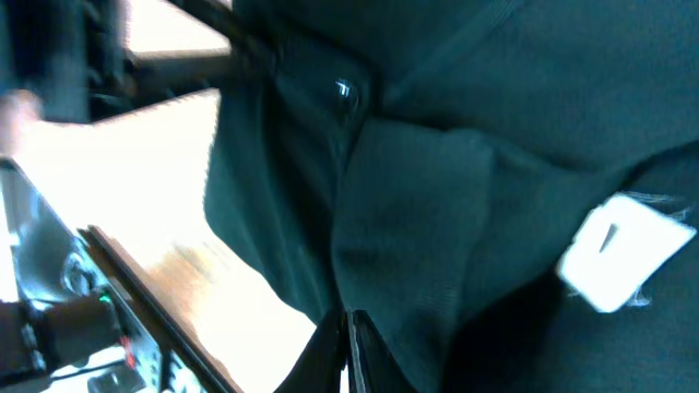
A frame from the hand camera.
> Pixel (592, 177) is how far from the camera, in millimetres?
116 millimeters.
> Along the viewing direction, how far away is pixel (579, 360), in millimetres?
128 millimeters.
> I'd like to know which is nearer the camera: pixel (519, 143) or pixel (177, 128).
Pixel (519, 143).
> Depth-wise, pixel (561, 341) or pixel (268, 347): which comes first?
Pixel (561, 341).
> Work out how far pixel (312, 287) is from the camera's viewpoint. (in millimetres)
196 millimeters.
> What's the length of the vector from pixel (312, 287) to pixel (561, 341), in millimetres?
119 millimeters.
